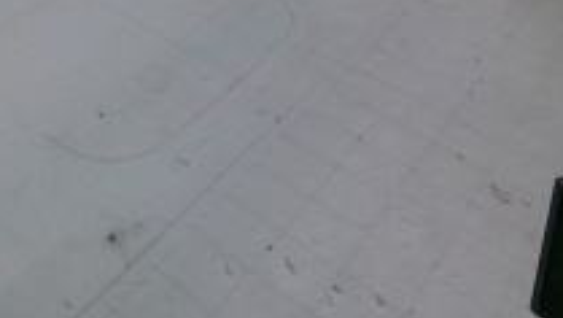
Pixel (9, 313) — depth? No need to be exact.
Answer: ~16 centimetres
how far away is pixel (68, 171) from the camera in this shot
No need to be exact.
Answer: ~20 centimetres
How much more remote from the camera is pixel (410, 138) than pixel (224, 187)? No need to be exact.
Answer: ~4 centimetres
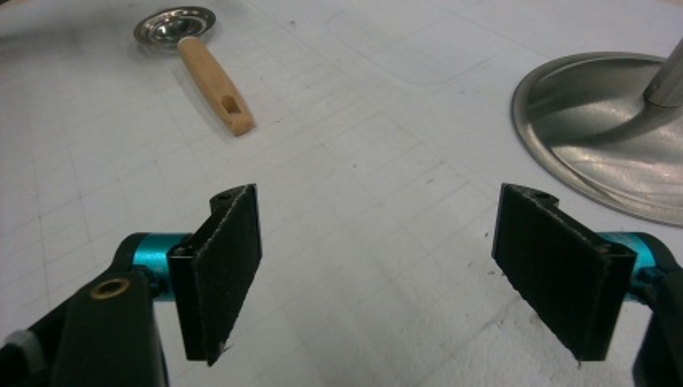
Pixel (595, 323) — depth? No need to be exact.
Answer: ~7 centimetres
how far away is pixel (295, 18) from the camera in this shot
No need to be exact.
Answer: ~33 centimetres
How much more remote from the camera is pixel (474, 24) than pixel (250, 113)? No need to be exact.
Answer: ~5 centimetres
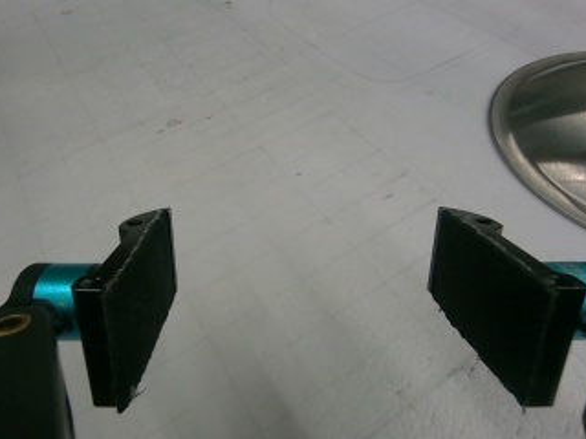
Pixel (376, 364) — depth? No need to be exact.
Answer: ~14 centimetres
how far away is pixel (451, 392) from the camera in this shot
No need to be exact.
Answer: ~14 centimetres
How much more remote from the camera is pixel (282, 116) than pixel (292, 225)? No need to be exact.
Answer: ~5 centimetres
